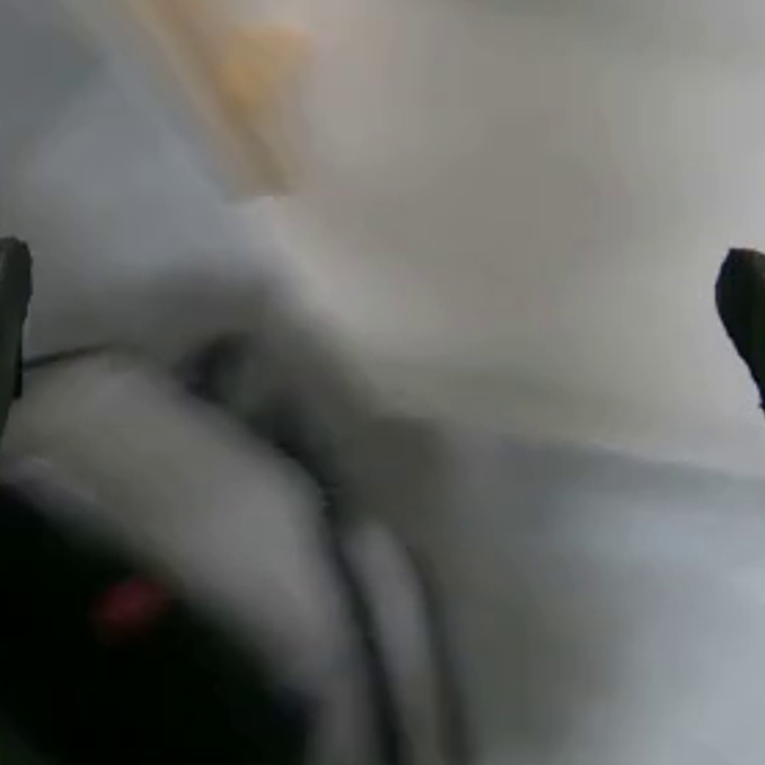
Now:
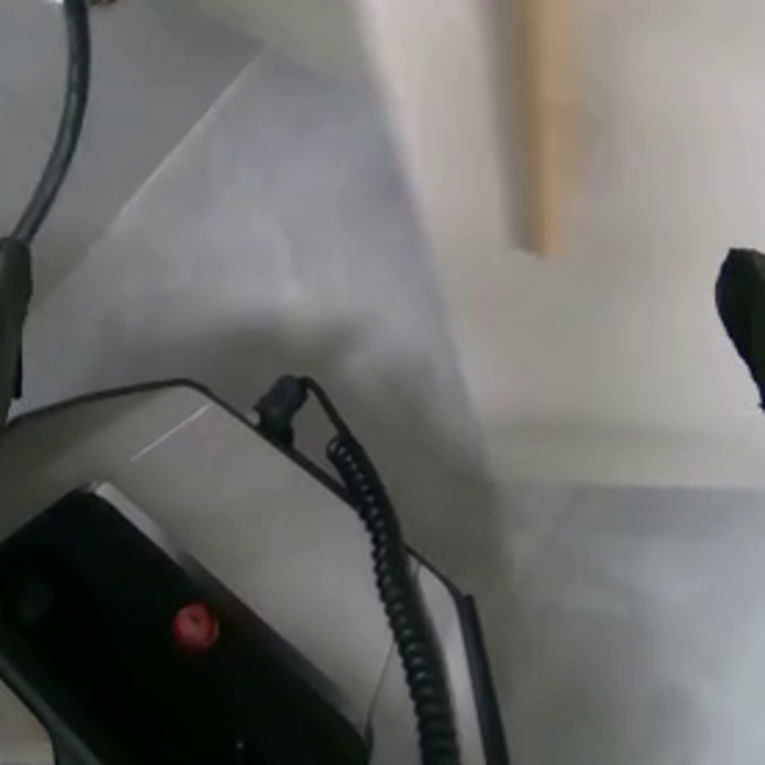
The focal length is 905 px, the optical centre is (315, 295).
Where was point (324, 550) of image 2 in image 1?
[262, 514]
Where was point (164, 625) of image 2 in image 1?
[95, 600]
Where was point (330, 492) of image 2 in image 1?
[270, 450]
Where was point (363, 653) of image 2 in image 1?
[301, 617]
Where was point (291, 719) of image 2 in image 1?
[230, 688]
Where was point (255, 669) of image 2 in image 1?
[192, 640]
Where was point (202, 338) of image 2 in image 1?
[136, 290]
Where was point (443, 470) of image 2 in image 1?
[385, 420]
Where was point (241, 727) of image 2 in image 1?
[180, 699]
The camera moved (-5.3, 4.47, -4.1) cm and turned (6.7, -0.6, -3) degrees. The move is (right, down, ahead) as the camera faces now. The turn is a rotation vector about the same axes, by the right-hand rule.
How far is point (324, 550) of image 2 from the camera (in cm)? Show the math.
Match in image 1: (262, 514)
Lens distortion: small
Corrected for the turn = (262, 514) rotated by (-6.7, 0.6, 3) degrees = (255, 627)
Disparity in y = 627 - 550 = 77 px
Pixels from centre = 627 - 295 = 332 px
Depth = (focal length * move down - pixels from centre * move ahead) / disparity = (905 * 4.47 - 332 * (-4.1)) / 77 = (4045.35 - (-1361.2)) / 77 = 5406.55 / 77 = 70.2 cm
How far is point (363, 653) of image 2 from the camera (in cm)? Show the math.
Match in image 1: (301, 617)
Lens distortion: small
Corrected for the turn = (301, 617) rotated by (-6.7, 0.6, 3) degrees = (289, 741)
Disparity in y = 741 - 653 = 88 px
Pixels from centre = 741 - 295 = 446 px
Depth = (focal length * move down - pixels from centre * move ahead) / disparity = (905 * 4.47 - 446 * (-4.1)) / 88 = (4045.35 - (-1828.6)) / 88 = 5873.95 / 88 = 66.7 cm
